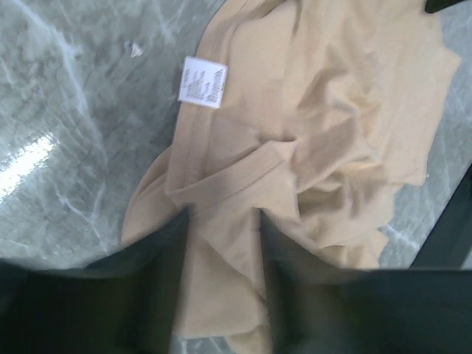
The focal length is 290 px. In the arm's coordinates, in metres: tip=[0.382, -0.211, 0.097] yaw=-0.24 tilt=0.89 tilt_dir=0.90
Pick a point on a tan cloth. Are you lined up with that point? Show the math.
Tan cloth: pixel (325, 122)
Going straight down, the gripper lands at: (204, 203)
Gap right in the picture: about 0.136 m
Gap up in the picture: about 0.059 m
Picture right, in the arm's axes = (cos(yaw), sin(yaw)) = (cos(-0.24), sin(-0.24)) = (0.971, -0.238)
Picture up, in the arm's axes = (-sin(yaw), cos(yaw)) = (0.238, 0.971)
Move = gap right * picture right + gap up * picture up = 0.136 * (0.971, -0.238) + 0.059 * (0.238, 0.971) = (0.146, 0.025) m
New position = tip + move = (0.382, -0.211) + (0.146, 0.025) = (0.528, -0.186) m
Length of the move = sqrt(0.146^2 + 0.025^2) = 0.148 m
Lined up (within 0.02 m)? 0.148 >= 0.02, so no
